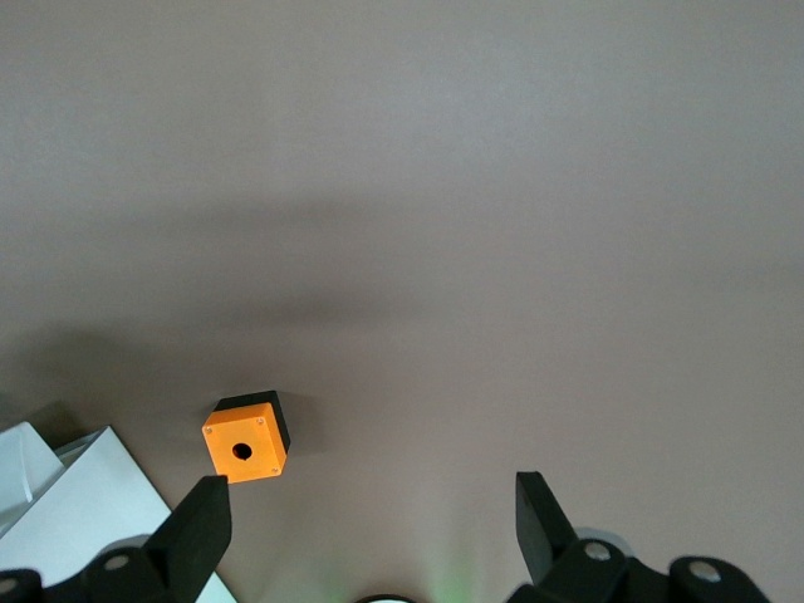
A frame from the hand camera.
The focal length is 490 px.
- end effector tip to the orange box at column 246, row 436 distance (centimeters): 42.2
